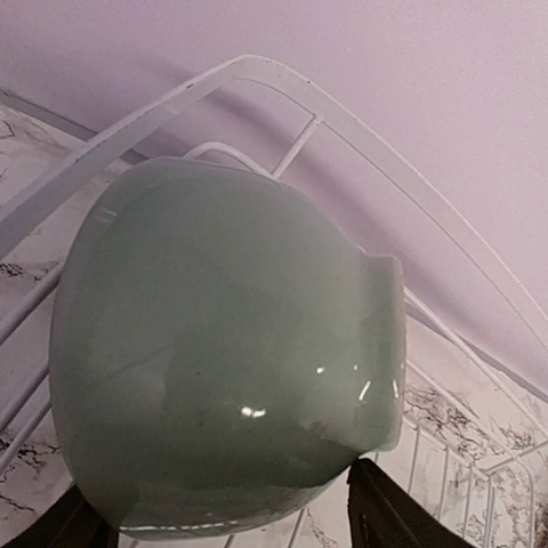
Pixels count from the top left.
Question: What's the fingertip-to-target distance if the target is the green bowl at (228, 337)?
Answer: 5 centimeters.

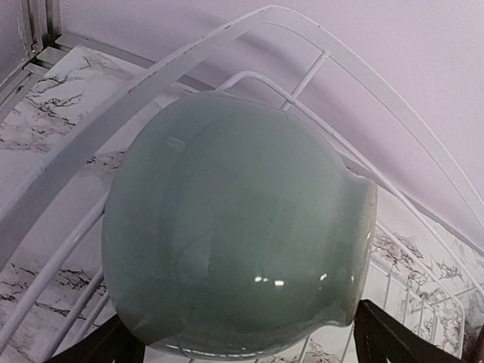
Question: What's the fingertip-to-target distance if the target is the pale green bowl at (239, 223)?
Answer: 6 centimeters.

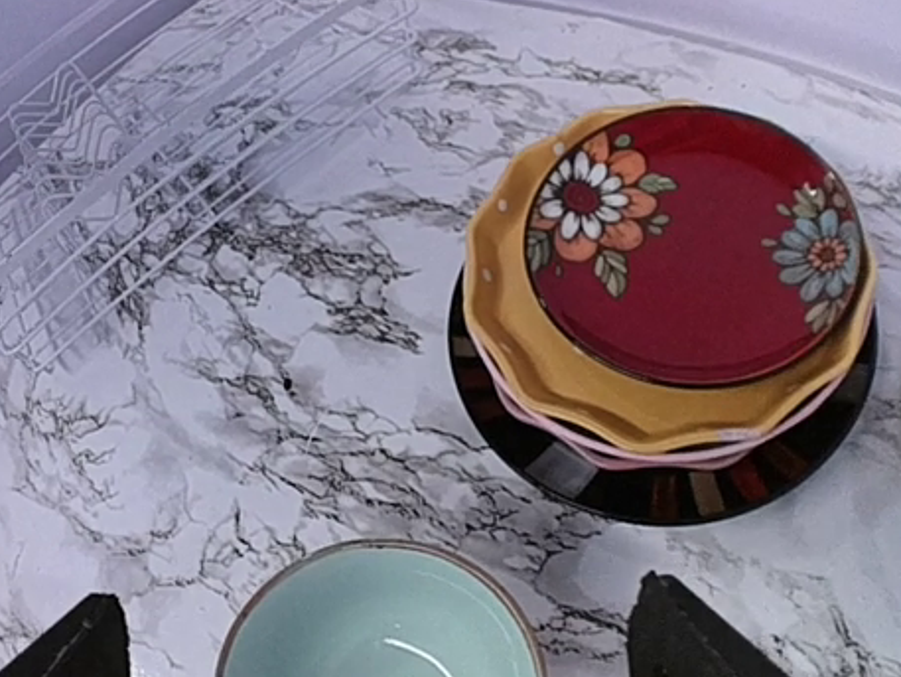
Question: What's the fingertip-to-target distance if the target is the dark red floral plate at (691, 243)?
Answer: 25 centimeters.

